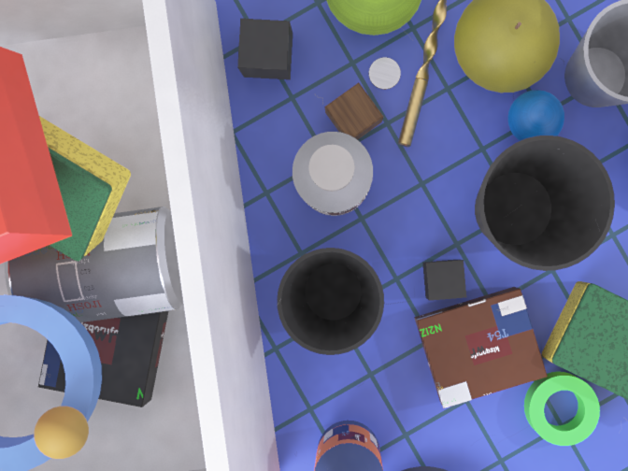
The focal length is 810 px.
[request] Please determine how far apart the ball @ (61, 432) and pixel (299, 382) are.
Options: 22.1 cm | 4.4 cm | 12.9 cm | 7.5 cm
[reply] 22.1 cm
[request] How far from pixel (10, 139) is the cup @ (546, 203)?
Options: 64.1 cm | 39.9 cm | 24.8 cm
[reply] 39.9 cm
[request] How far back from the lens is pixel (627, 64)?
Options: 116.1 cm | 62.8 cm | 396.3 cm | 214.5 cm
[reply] 62.8 cm
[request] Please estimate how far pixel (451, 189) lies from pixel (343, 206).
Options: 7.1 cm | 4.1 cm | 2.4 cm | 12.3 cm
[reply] 12.3 cm
